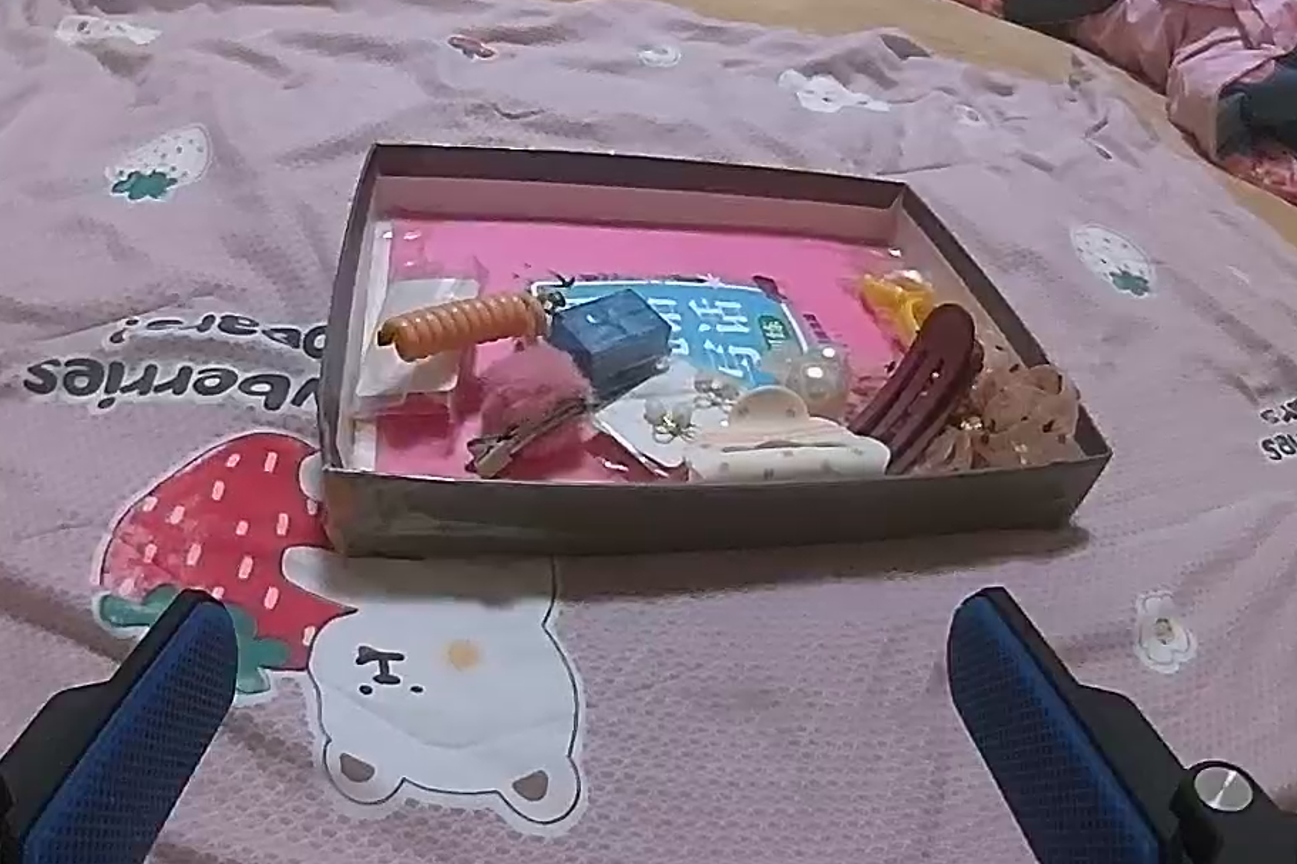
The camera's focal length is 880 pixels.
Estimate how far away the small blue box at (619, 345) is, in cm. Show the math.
Physical size ≈ 4.0 cm
Edges: (583, 302), (646, 377)
Size in the image = √((646 − 583)² + (377 − 302)²) = 98 px
Distance from the camera = focal length × physical size ÷ size in the image = 880 × 4.0 ÷ 98 = 35.9 cm
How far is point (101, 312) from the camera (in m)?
0.341
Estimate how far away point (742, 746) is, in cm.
23.6
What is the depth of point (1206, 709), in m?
0.249
